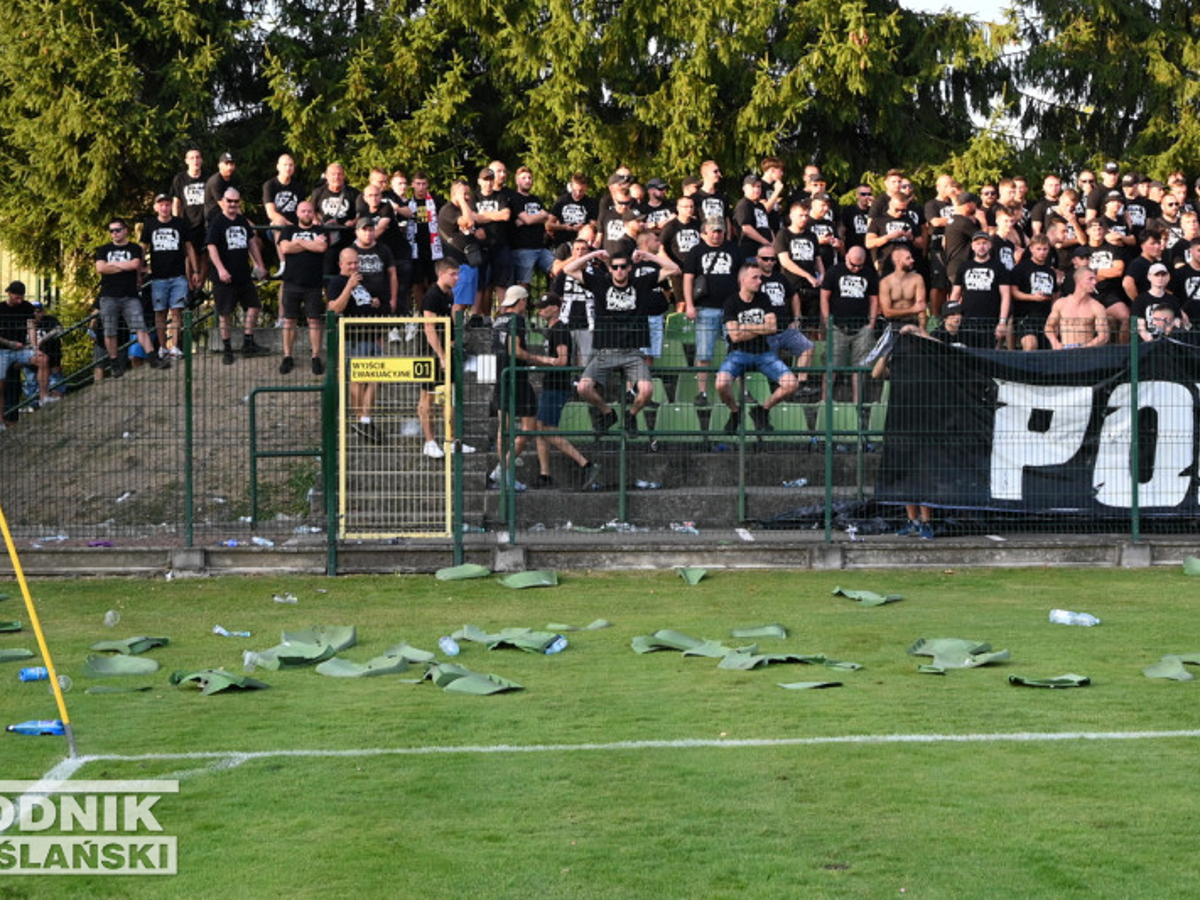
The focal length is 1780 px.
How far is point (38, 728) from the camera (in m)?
8.234
